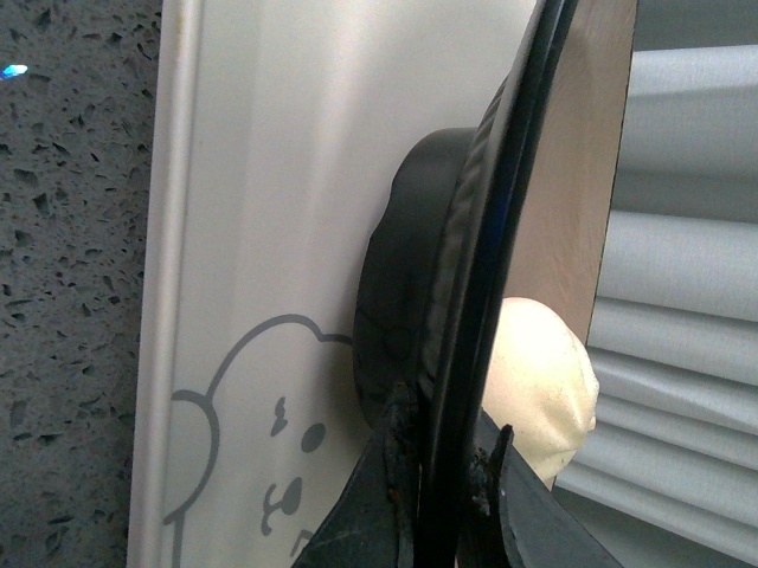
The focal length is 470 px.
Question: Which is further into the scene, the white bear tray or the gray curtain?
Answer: the gray curtain

